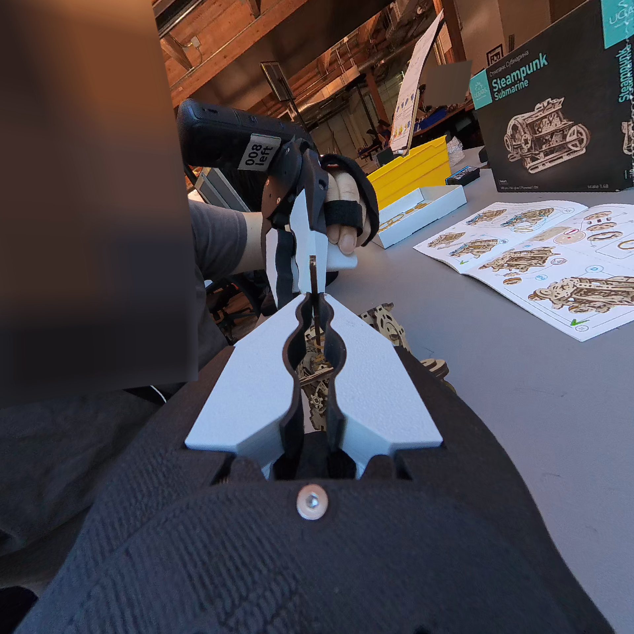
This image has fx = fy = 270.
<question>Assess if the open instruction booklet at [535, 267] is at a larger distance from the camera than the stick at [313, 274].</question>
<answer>yes</answer>
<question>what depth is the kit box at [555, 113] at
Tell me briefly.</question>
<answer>Around 11.6 inches.</answer>
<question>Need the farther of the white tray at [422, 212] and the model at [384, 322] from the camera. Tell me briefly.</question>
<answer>That's the white tray.</answer>
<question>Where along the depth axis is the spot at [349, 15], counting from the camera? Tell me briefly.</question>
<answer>The spot at [349, 15] sits about 155.4 inches away.</answer>
